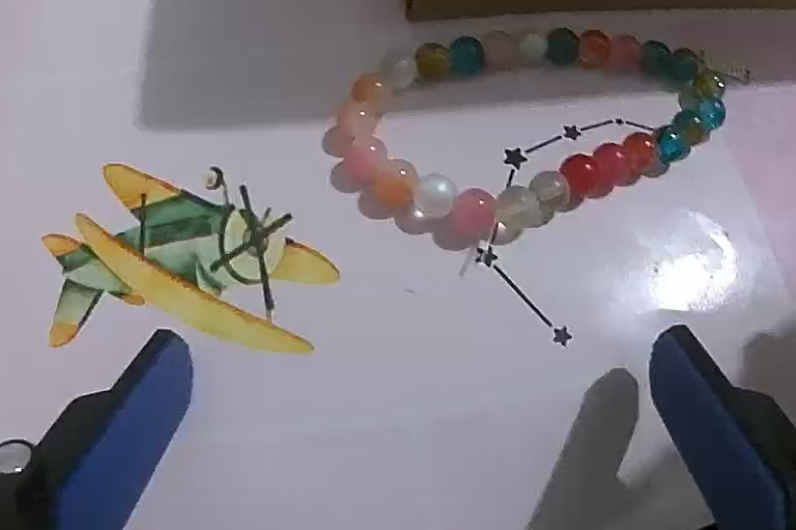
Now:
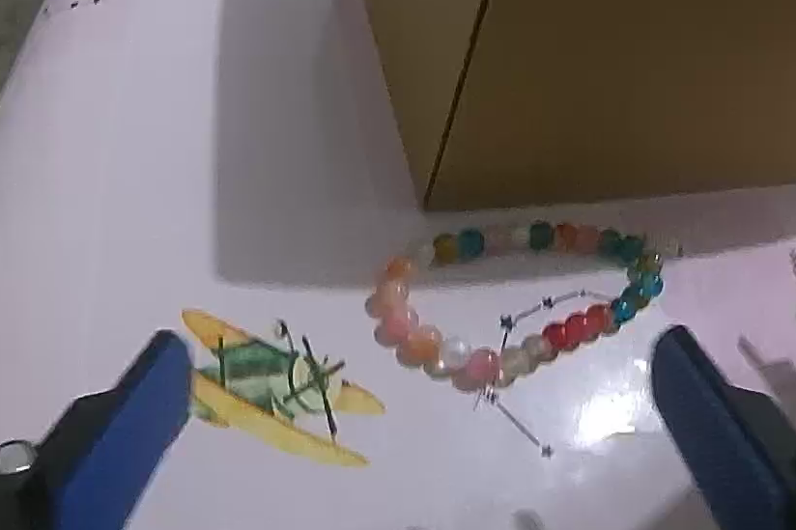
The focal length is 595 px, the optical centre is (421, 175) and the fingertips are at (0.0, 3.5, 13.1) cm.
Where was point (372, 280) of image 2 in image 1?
[333, 108]
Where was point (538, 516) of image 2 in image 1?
[546, 430]
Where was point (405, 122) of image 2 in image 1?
out of view
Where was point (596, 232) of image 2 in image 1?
[636, 44]
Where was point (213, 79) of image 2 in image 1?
out of view
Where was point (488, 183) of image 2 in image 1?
out of view
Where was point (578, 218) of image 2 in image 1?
[612, 26]
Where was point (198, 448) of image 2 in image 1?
[107, 335]
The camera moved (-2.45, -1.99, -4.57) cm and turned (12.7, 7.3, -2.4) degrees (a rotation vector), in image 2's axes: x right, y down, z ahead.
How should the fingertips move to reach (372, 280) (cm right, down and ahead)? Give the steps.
Match in image 1: (333, 108)
Lens distortion: small
Without the rotation = (333, 108) rotated by (-12.7, -7.3, 2.4) degrees = (254, 235)
Disparity in x = 254 − 372 = -118 px
Pixels from centre = 254 − 421 = -167 px
Depth = (focal length × move right − pixels from centre × move ahead) ÷ disparity = (595 × (-2.45) − (-167) × (-4.57)) ÷ (-118) = (-1457.75 − 763.19) ÷ (-118) = -2220.94 ÷ (-118) = 18.8 cm
Right of the camera = (x − centre x) × depth ÷ focal length = (372 − 421) × 18.8 ÷ 595 = -1.5 cm
Down from the camera = (y − centre y) × depth ÷ focal length = (280 − 175) × 18.8 ÷ 595 = 3.3 cm
Offset = (right, down, depth) − fingertips = (-1.5, 3.3, 18.8) − (0.0, 3.5, 13.1) = (-1.5, -0.2, 5.7) cm
Is that point where the fingertips would close? no
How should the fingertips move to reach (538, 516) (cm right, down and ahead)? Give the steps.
Match in image 1: (546, 430)
Lens distortion: too large to triangulate
Depth ≈ 14.8 cm
Right of the camera ≈ 3.3 cm
Down from the camera ≈ 9.8 cm
Offset = (right, down, depth) − fingertips = (3.3, 9.8, 14.8) − (0.0, 3.5, 13.1) = (3.3, 6.3, 1.7) cm
Is that point where the fingertips would close? no
